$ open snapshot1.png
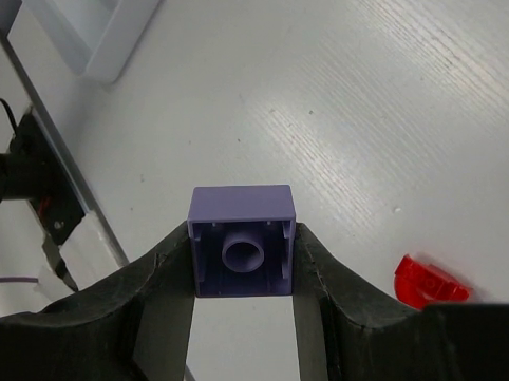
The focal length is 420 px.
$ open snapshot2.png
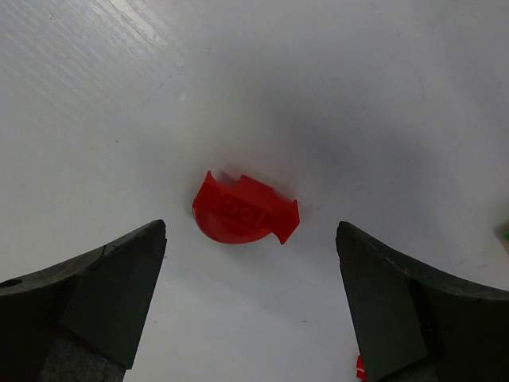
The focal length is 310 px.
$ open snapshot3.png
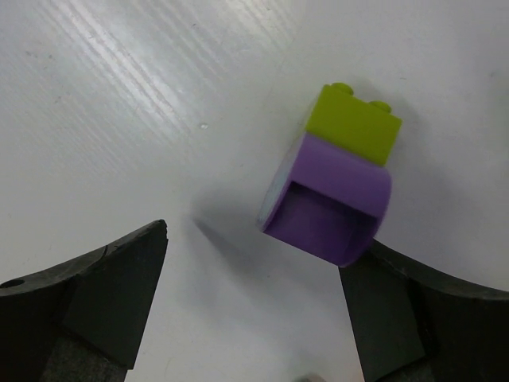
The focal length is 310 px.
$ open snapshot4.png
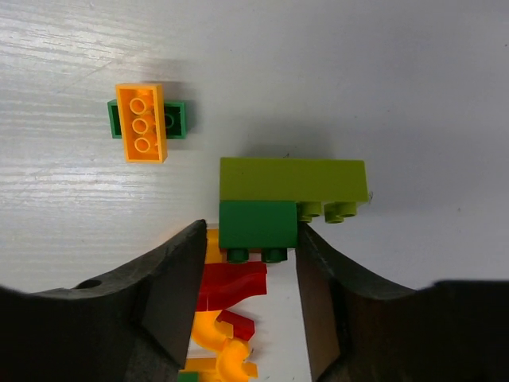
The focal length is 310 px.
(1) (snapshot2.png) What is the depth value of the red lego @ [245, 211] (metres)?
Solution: 0.143
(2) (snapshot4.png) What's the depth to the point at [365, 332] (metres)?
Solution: 0.051
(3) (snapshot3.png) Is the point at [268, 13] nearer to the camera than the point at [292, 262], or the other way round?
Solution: point at [268, 13]
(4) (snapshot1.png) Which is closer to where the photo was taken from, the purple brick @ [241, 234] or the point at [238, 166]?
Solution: purple brick @ [241, 234]
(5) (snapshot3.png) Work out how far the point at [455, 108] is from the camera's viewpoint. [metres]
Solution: 0.132
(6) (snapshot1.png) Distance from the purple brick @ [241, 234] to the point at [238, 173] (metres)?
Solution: 0.276
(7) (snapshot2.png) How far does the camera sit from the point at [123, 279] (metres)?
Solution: 0.106
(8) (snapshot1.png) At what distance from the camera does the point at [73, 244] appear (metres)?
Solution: 0.545
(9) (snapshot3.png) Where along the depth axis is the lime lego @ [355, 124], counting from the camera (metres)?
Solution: 0.112
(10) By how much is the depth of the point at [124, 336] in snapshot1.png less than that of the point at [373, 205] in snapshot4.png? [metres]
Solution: 0.105
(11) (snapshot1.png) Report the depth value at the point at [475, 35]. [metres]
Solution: 0.280
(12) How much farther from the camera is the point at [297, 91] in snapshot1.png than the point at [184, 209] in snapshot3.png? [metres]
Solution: 0.195
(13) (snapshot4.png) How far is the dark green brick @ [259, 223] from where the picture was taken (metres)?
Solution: 0.128
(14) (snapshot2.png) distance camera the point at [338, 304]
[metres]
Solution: 0.205
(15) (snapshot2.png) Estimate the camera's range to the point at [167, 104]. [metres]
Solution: 0.134
